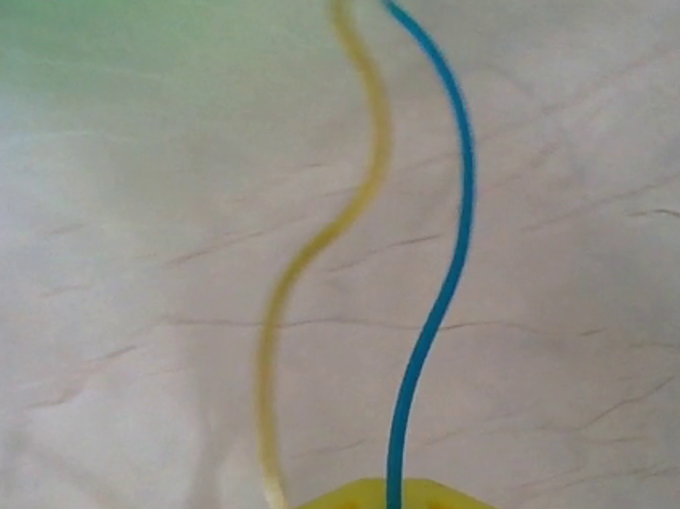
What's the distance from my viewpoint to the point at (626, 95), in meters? 0.119 m
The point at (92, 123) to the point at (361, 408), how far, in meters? 0.112 m
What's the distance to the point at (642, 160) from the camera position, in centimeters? 11.9 cm
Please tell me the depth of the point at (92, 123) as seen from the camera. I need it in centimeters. 18.8 cm
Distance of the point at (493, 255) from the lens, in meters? 0.134 m
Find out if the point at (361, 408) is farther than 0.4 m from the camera nope
